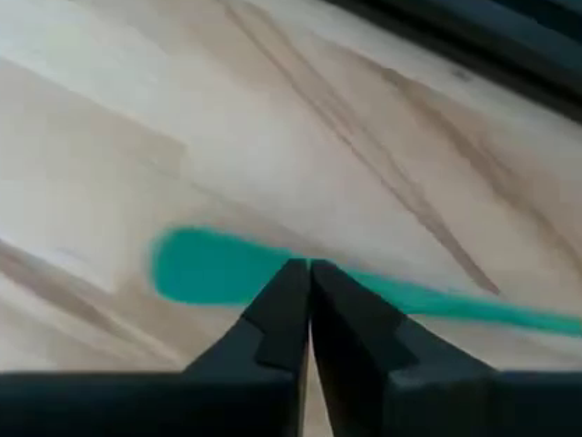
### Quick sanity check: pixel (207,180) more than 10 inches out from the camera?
Nope

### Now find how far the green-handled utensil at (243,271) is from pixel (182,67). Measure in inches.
Roughly 2.4 inches

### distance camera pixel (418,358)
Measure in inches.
Roughly 2.5 inches

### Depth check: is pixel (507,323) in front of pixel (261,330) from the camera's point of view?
Nope

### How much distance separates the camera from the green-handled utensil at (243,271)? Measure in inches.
Roughly 4.9 inches

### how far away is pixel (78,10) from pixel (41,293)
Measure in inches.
Roughly 3.2 inches

